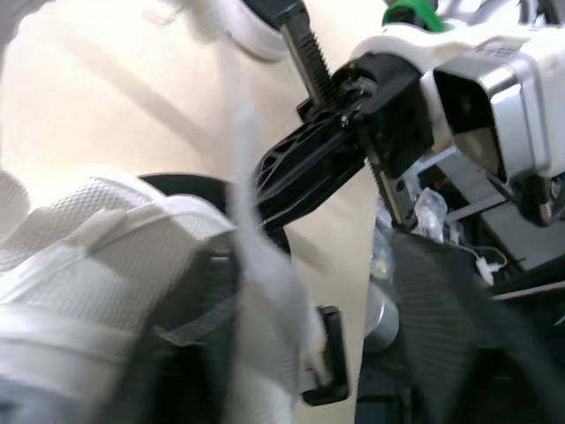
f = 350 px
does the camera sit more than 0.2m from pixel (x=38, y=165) no
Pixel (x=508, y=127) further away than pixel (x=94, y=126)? no
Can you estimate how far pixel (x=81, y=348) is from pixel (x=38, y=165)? 0.088m
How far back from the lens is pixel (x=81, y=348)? 0.070m
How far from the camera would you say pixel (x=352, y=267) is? 0.217m
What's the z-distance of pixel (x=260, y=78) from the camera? 0.241m
